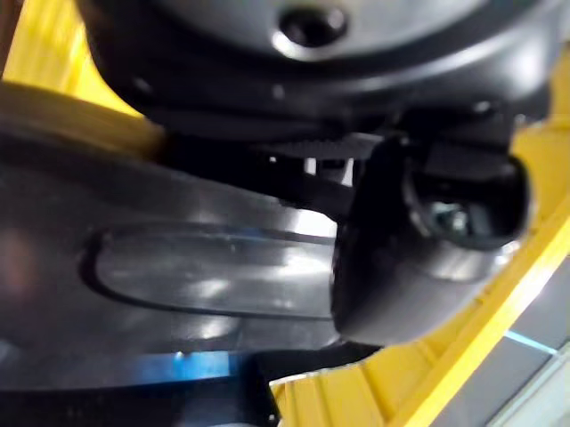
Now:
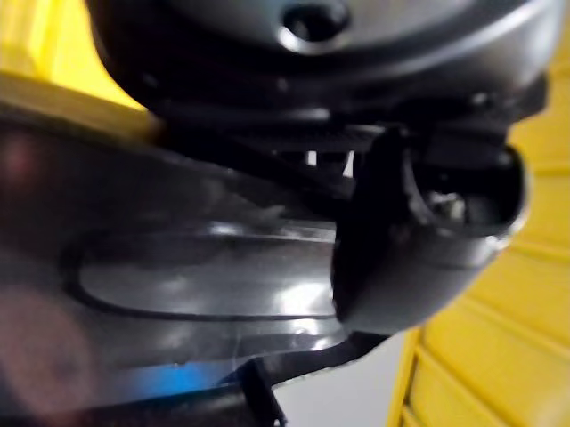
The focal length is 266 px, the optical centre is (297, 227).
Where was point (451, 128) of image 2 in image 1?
on the gripper
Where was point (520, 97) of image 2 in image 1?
on the gripper
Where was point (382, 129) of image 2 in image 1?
on the gripper
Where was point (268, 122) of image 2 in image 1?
on the gripper
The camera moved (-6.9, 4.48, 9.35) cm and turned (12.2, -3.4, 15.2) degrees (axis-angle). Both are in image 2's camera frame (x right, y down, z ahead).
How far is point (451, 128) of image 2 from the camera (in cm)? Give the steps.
Match in image 1: it moves with the camera, so can't triangulate
Depth by eye ≈ 5.2 cm
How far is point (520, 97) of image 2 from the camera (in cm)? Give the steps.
Match in image 1: it moves with the camera, so can't triangulate
Depth by eye ≈ 4.8 cm
